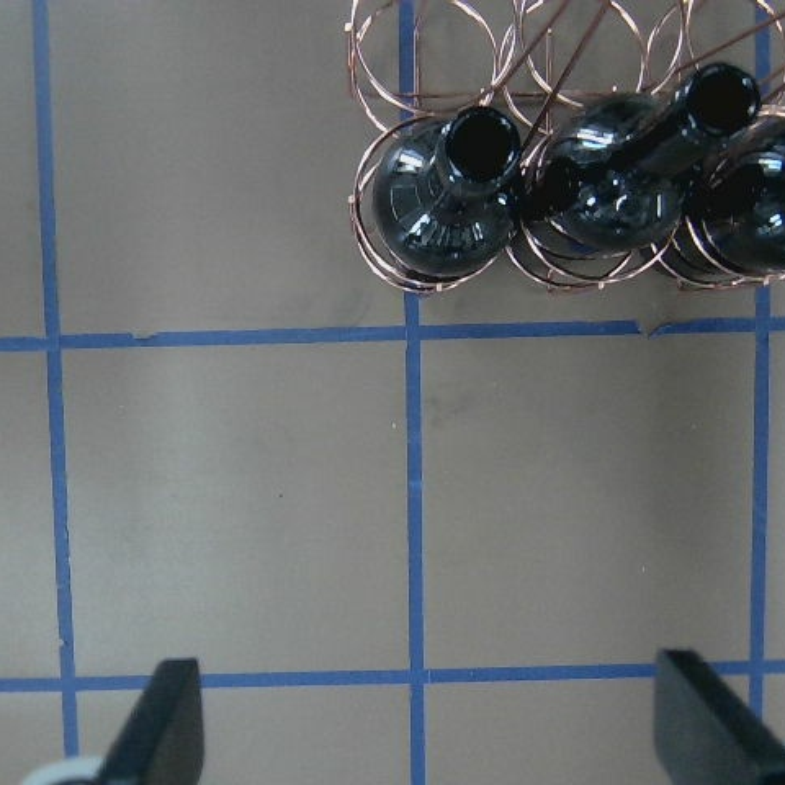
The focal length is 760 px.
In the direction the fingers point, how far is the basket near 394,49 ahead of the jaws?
Around 365 mm.
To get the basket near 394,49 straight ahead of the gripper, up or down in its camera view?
Up.
